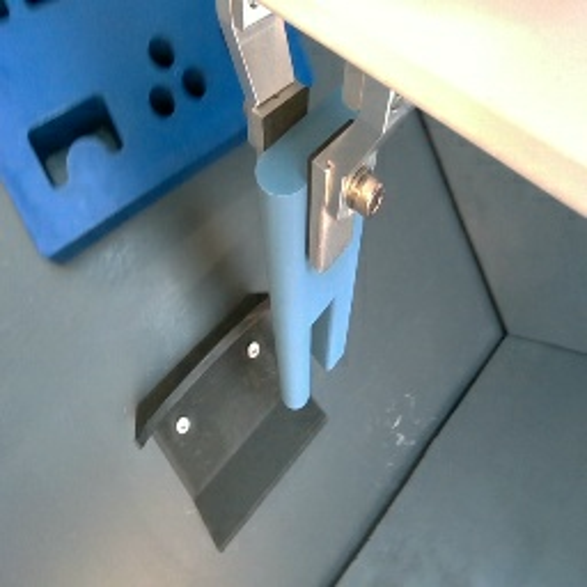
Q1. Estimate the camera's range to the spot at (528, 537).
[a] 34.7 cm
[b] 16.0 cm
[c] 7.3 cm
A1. a

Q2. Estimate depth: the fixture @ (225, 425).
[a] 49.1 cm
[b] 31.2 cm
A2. b

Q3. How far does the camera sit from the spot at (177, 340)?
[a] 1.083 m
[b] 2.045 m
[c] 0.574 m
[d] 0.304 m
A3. d

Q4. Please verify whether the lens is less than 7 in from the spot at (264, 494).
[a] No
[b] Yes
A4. a

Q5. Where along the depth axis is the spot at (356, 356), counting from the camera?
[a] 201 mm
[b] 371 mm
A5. b

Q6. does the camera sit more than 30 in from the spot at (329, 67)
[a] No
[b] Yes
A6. a

